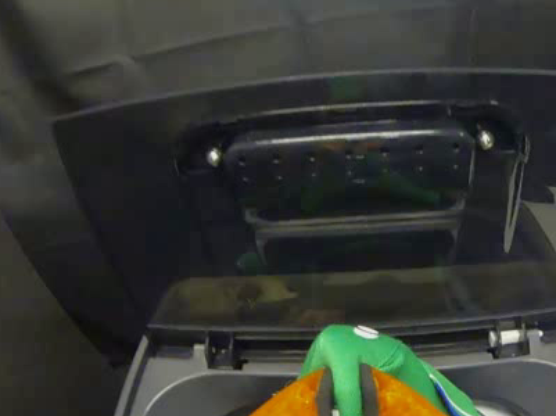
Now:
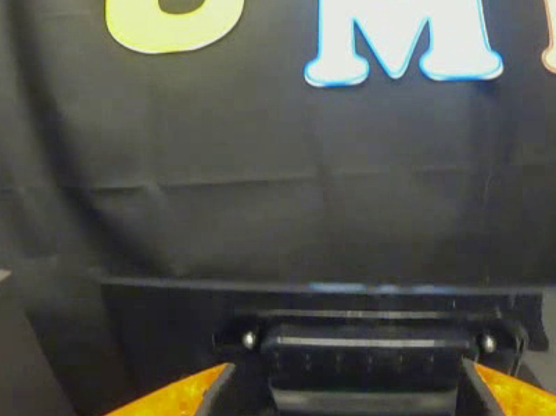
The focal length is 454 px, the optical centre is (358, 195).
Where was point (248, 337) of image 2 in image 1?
[213, 154]
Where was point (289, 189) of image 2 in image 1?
[265, 45]
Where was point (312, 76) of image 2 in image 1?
out of view
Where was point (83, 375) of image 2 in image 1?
[86, 274]
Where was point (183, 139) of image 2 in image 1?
[151, 11]
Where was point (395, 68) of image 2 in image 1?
out of view
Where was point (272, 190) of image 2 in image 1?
[248, 49]
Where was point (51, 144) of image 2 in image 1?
[19, 44]
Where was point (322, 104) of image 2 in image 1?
out of view
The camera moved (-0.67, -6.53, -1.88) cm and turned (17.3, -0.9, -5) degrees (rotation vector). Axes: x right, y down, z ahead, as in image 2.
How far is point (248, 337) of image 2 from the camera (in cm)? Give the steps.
Same point in image 1: (213, 154)
Lens distortion: too large to triangulate
Depth ≈ 25.5 cm
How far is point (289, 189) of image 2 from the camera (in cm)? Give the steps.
Same point in image 1: (265, 45)
Lens distortion: too large to triangulate
Depth ≈ 82.6 cm
